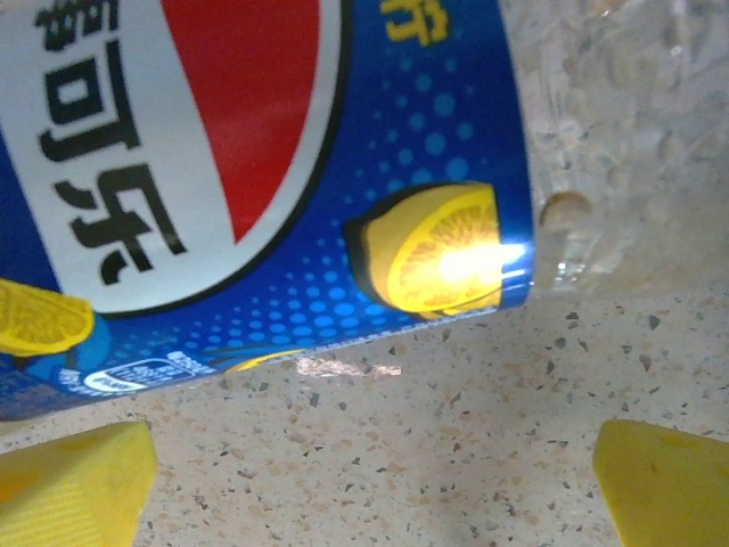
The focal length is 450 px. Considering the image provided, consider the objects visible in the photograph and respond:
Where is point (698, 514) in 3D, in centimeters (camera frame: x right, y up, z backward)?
(4.9, -3.5, -6.6)

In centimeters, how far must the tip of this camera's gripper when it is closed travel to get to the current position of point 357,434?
2.4

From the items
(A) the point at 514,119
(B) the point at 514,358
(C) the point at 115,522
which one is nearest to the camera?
(A) the point at 514,119

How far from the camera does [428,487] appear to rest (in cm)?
11.9

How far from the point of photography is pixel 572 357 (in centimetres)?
10.5

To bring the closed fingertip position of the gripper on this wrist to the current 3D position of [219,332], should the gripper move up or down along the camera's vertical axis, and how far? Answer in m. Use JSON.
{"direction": "up", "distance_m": 0.029}

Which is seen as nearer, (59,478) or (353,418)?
(59,478)

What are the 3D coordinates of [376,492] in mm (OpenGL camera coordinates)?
(3, -58, -121)

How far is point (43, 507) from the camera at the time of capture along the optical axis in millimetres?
64

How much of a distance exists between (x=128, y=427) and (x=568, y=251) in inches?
3.88

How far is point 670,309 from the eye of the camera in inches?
3.93

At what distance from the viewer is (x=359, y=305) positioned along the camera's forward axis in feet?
0.156

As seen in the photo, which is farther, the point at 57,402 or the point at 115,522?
the point at 115,522

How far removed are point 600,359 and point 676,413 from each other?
0.024m

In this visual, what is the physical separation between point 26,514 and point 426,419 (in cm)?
8.1

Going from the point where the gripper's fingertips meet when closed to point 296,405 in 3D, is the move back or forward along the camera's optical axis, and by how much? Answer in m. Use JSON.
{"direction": "forward", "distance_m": 0.022}

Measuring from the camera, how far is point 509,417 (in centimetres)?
11.1

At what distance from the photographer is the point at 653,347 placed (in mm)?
103

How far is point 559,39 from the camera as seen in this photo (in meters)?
0.087

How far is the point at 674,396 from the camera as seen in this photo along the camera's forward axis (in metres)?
0.106

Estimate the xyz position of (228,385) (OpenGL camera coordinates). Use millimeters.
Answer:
(-36, -28, -115)

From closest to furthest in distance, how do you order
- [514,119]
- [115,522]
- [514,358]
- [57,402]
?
1. [514,119]
2. [57,402]
3. [115,522]
4. [514,358]

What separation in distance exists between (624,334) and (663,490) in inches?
1.50

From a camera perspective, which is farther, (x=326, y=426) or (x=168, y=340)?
(x=326, y=426)

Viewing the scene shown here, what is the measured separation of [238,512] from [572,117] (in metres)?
0.132

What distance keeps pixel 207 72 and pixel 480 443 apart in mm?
105

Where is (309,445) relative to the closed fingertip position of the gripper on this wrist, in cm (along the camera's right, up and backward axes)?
(-1.7, -1.0, -2.5)
